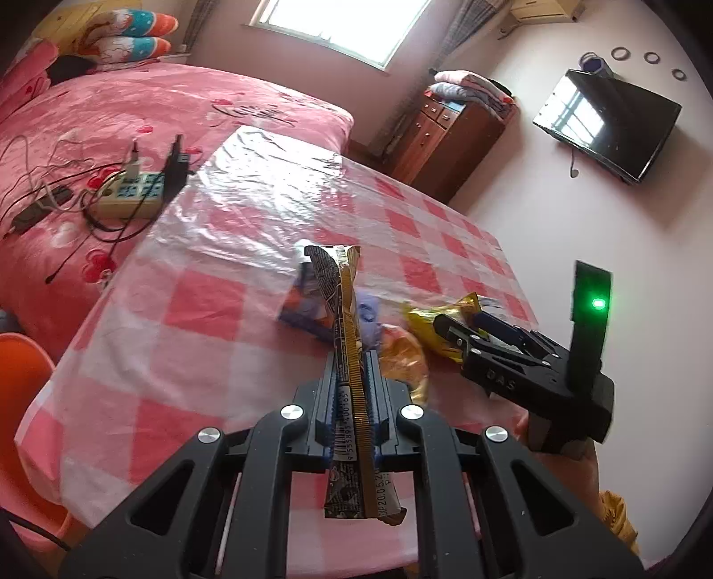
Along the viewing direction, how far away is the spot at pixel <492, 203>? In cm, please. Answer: 128.0
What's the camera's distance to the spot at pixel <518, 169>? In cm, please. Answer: 113.3
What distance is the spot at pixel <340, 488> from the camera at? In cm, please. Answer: 8.5
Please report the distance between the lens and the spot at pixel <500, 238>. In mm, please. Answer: 1163
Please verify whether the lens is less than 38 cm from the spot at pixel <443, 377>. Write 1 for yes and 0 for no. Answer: 1
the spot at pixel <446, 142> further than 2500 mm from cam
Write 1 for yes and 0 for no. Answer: 0
